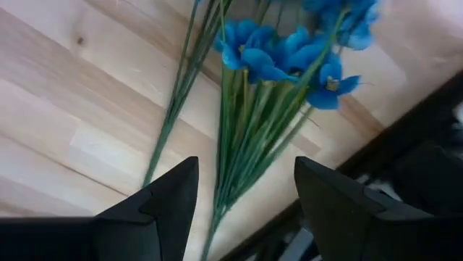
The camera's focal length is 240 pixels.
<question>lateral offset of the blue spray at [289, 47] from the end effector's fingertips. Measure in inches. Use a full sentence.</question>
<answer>Lining my fingers up with the blue spray at [289, 47] takes a sideways move of 0.7 inches to the right.</answer>
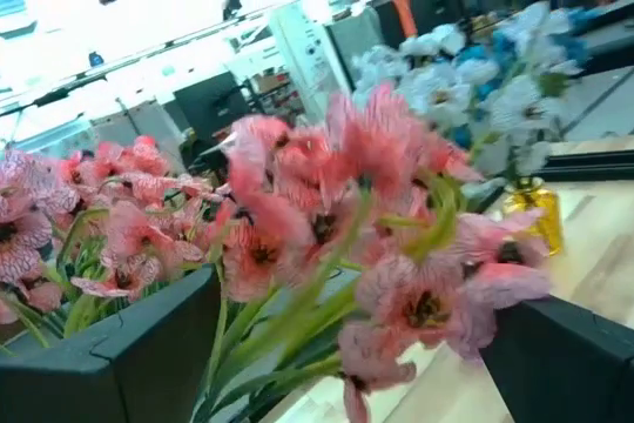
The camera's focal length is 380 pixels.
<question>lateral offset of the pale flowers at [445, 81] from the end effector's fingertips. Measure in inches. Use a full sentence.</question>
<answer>Lining my fingers up with the pale flowers at [445, 81] takes a sideways move of 2.9 inches to the right.</answer>
